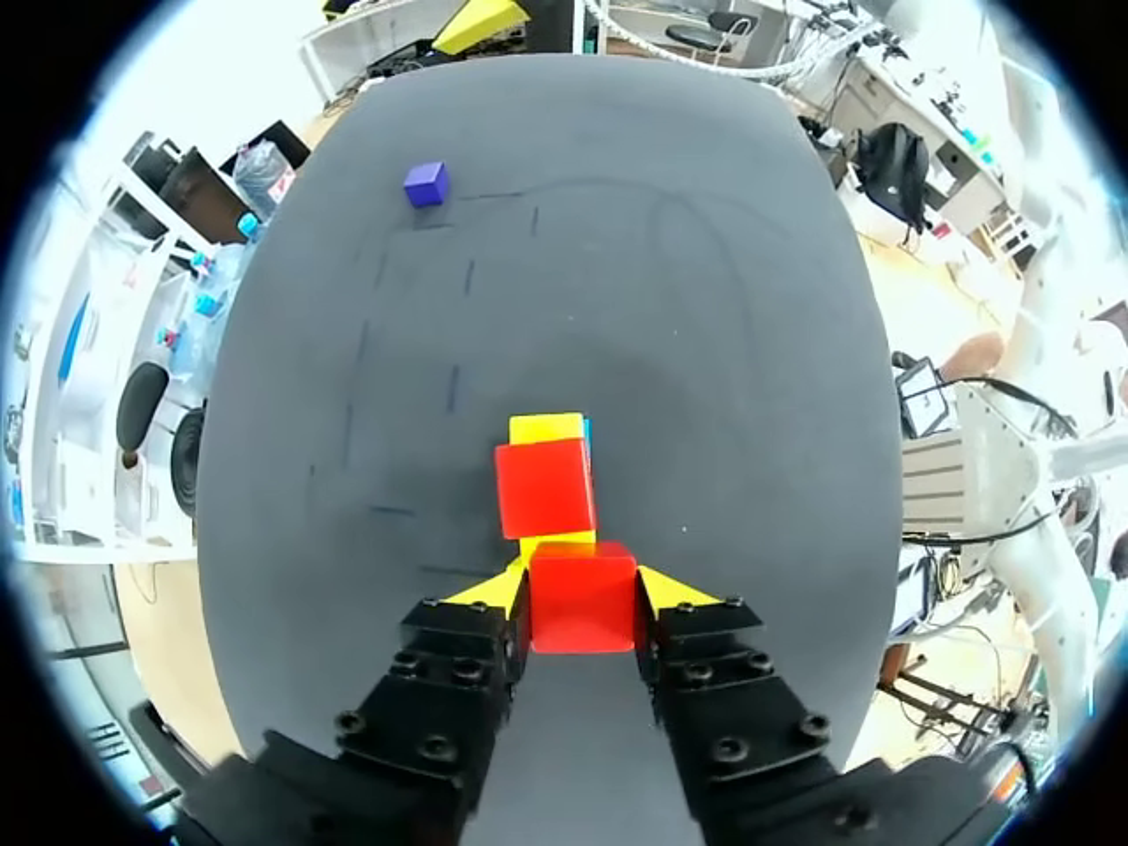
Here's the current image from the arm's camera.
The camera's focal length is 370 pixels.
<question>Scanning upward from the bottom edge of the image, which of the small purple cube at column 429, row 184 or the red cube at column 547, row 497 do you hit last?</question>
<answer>the small purple cube</answer>
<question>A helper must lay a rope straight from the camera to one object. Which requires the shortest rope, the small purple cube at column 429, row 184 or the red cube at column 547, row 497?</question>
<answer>the red cube</answer>
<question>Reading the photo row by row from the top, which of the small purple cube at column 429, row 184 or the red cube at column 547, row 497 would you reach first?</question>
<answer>the small purple cube</answer>
